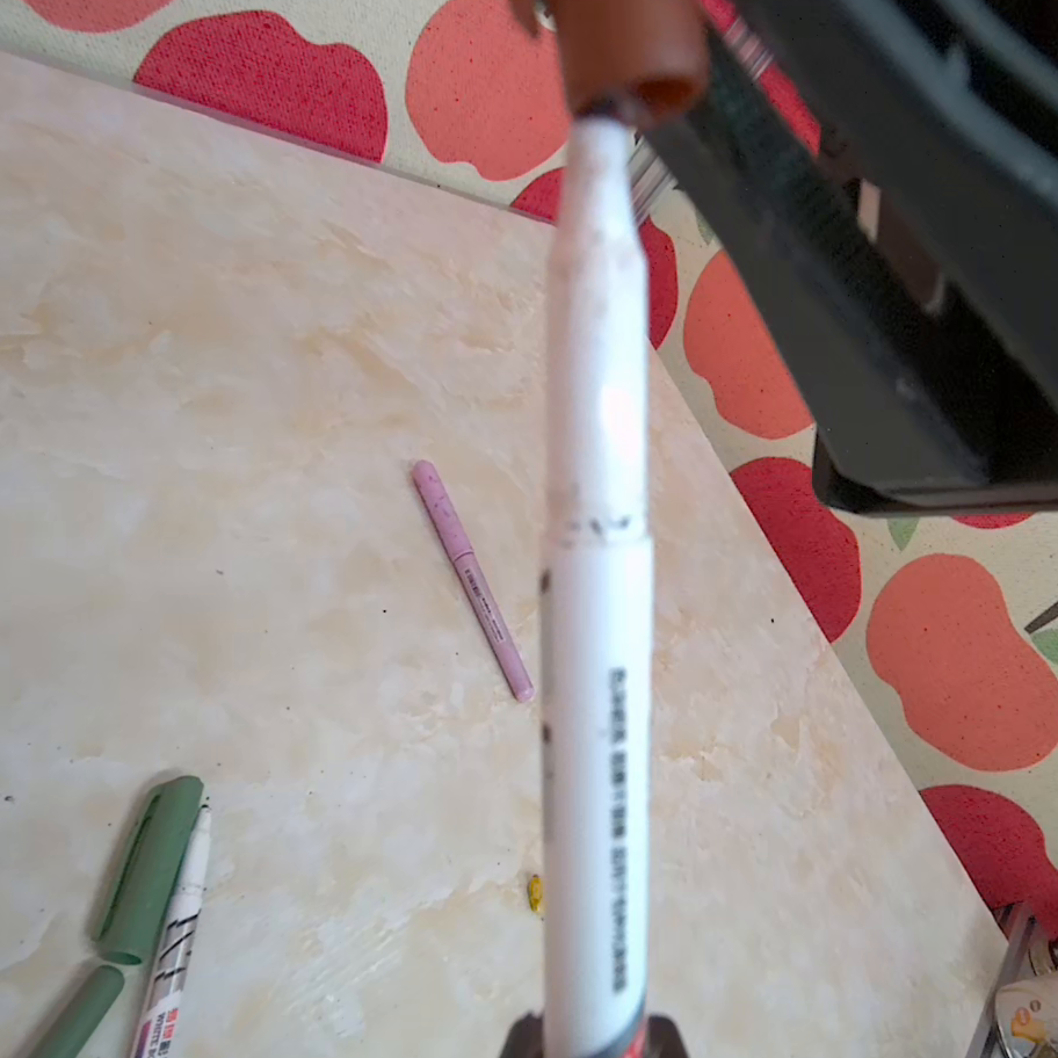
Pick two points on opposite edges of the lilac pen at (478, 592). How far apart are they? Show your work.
Physical size ≈ 14.0 cm
Edges: (417, 461), (529, 700)
Size in pixels = √((529 - 417)² + (700 - 461)²) = 264 px
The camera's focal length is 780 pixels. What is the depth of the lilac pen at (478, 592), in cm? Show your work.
Distance = focal length · physical size / size in pixels = 780 · 14.0 / 264 = 41.4 cm
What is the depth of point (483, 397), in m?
0.52
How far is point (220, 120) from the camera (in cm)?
48.7
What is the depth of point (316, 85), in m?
0.55
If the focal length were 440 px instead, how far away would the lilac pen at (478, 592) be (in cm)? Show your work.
Distance = focal length · physical size / size in pixels = 440 · 14.0 / 264 = 23.3 cm
